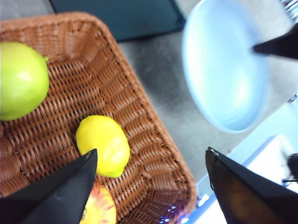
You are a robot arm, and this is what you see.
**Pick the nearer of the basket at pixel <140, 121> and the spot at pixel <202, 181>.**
the basket at pixel <140, 121>

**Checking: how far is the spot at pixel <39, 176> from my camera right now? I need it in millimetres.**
244 millimetres

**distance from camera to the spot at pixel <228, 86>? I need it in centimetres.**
35.2 centimetres

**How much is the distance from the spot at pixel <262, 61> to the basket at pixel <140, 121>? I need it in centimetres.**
23.1 centimetres

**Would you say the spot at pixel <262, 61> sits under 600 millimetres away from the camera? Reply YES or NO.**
YES

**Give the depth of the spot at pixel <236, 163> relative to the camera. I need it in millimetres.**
107 millimetres

